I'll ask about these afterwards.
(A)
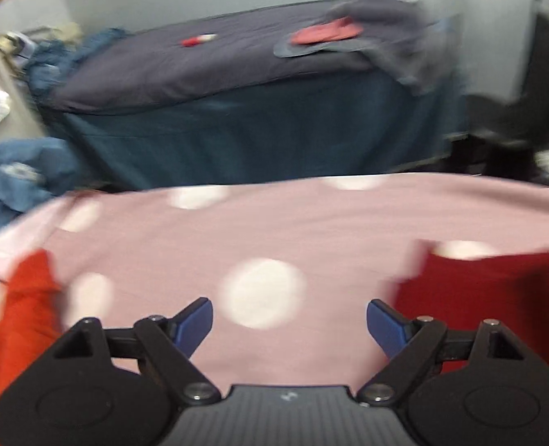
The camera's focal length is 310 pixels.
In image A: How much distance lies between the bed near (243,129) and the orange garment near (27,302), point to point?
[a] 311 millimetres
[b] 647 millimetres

[b] 647 millimetres

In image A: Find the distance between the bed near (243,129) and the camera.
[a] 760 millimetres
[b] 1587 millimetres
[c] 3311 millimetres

[a] 760 millimetres

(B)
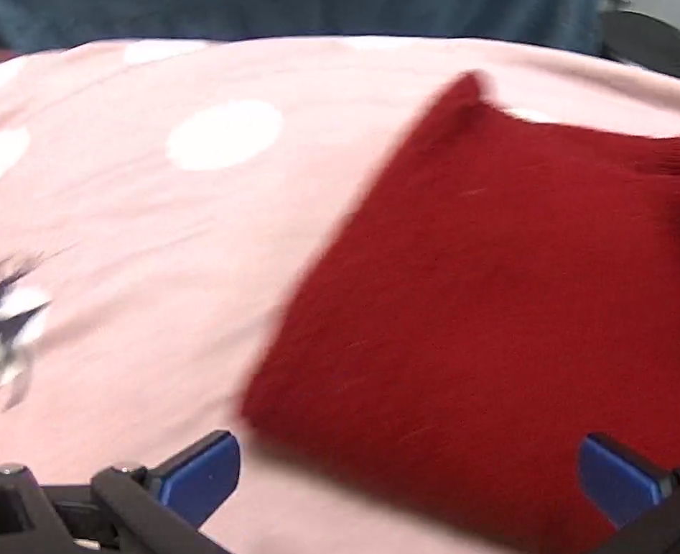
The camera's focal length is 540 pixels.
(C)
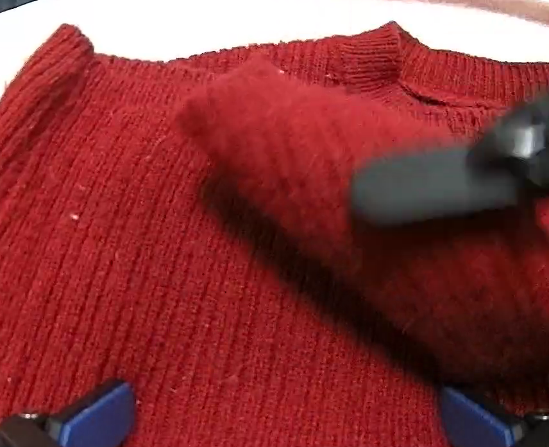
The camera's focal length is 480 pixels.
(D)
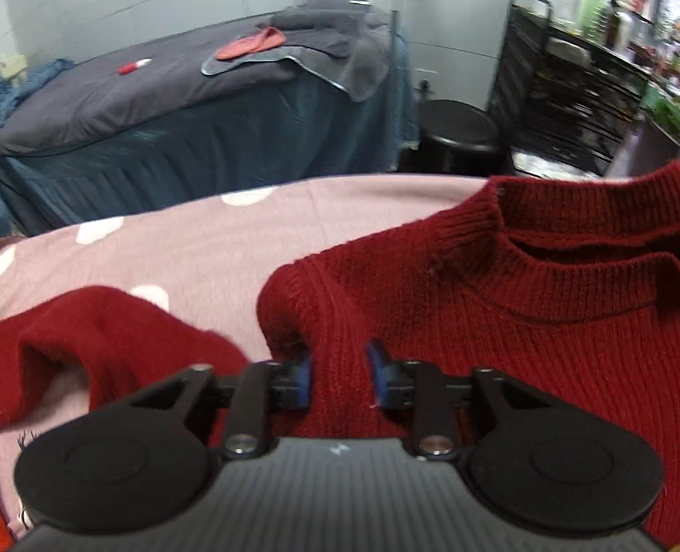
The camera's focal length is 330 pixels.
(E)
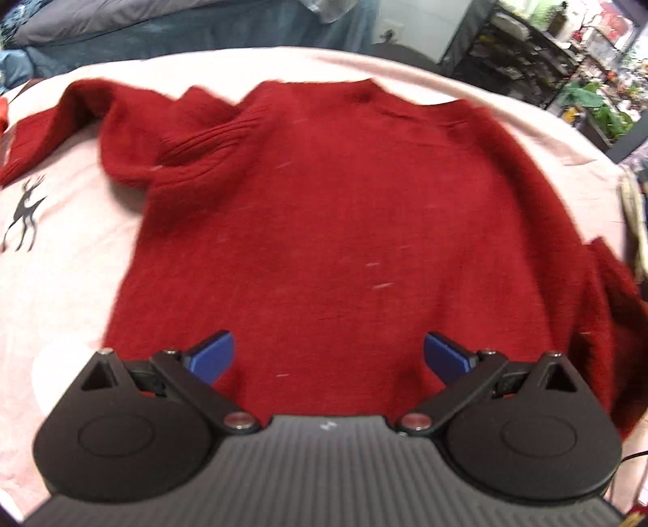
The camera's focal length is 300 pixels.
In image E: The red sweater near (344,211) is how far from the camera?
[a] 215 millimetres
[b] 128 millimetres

[a] 215 millimetres

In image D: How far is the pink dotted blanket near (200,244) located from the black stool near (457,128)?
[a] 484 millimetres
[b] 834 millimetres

[b] 834 millimetres

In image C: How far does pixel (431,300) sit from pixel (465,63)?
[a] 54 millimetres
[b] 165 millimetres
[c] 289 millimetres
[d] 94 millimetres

[b] 165 millimetres

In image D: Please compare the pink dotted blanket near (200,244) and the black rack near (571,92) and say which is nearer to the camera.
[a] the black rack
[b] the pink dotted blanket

[b] the pink dotted blanket

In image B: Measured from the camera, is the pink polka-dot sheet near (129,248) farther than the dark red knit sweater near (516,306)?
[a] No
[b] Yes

[b] Yes

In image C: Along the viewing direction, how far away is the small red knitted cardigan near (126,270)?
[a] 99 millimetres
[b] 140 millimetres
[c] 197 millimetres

[b] 140 millimetres

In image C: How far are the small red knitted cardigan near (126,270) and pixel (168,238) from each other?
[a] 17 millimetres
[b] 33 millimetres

[a] 17 millimetres

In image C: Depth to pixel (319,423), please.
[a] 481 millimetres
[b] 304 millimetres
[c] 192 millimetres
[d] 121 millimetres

[d] 121 millimetres

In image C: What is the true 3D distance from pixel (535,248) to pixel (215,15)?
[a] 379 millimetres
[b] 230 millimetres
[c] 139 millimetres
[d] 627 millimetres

[b] 230 millimetres

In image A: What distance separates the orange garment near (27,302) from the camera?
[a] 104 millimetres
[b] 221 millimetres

[b] 221 millimetres

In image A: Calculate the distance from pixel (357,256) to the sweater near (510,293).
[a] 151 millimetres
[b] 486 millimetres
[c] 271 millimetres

[a] 151 millimetres

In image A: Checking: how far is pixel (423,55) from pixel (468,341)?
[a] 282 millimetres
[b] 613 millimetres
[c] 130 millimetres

[b] 613 millimetres

